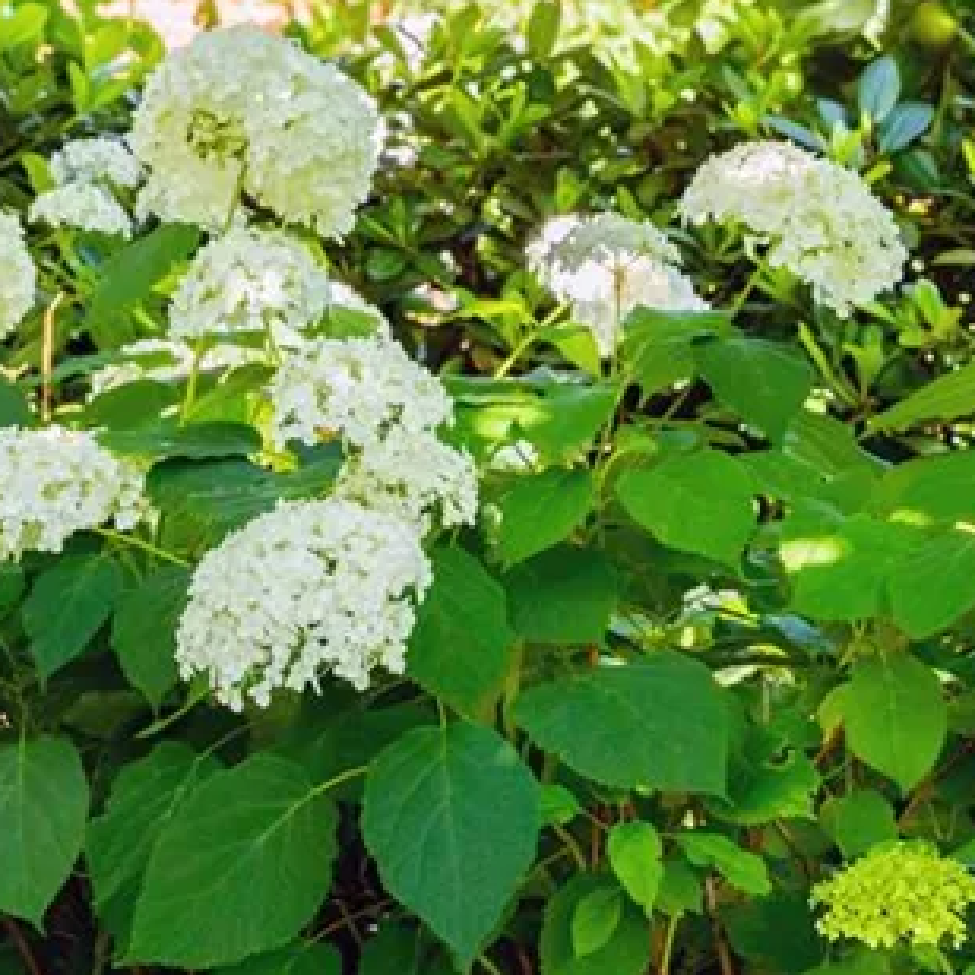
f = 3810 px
How far away from the viewer does the white hydrangea flower cluster @ (305, 599) sit? Reply in plain English.
Answer:
Roughly 2.15 meters from the viewpoint.
How far away from the viewer does the surface at (270, 99) sit? Reply in plain English.
Answer:
Roughly 2.49 meters from the viewpoint.
How far away from the viewer does the surface at (188, 457) sit? Reply in plain English.
Answer:
Roughly 2.38 meters from the viewpoint.
How far away from the viewer does the surface at (83, 577) sit? Reply in plain English.
Answer:
Roughly 2.35 meters from the viewpoint.
How far away from the viewer does the surface at (577, 973) sit? Reply in plain English.
Answer:
Roughly 2.29 meters from the viewpoint.
